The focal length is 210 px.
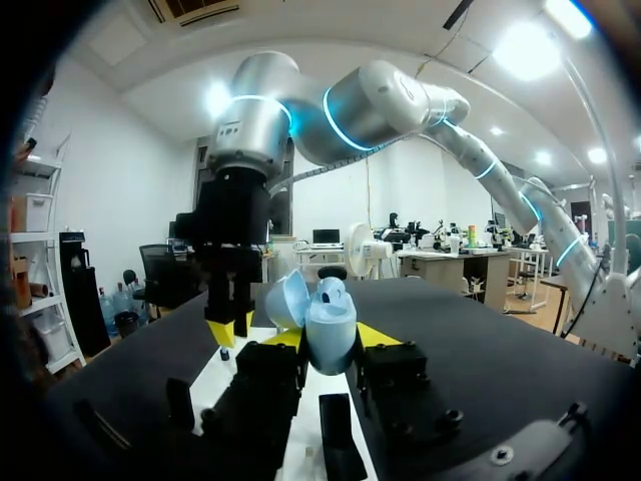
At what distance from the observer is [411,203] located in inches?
107.57

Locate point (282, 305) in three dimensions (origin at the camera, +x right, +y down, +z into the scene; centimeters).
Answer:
(-2.1, 2.7, 9.0)

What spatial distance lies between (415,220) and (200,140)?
356.4 cm

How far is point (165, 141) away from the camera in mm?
2062

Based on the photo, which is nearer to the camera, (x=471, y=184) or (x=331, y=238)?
(x=331, y=238)

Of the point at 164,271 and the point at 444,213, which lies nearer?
the point at 164,271

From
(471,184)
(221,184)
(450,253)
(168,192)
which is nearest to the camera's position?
(221,184)

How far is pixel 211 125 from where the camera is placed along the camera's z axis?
2294mm

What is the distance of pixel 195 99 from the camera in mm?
1655

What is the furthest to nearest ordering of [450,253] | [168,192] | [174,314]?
[168,192] → [450,253] → [174,314]

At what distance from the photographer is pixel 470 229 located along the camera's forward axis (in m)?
1.39

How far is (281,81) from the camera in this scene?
0.639 feet

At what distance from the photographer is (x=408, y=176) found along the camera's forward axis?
2.72 m

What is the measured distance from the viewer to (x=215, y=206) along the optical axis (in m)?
0.19

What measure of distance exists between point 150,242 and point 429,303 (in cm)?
291.5

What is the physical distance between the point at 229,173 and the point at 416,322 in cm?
35.2

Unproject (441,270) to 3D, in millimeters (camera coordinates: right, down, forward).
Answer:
(796, 179, 1353)

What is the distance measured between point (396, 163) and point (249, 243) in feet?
9.66

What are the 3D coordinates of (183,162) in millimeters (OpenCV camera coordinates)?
(-2316, -1302, 2567)

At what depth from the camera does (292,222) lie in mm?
2756

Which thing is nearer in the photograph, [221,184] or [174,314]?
[221,184]

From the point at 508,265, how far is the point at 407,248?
971 millimetres

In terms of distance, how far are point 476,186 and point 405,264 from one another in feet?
7.63
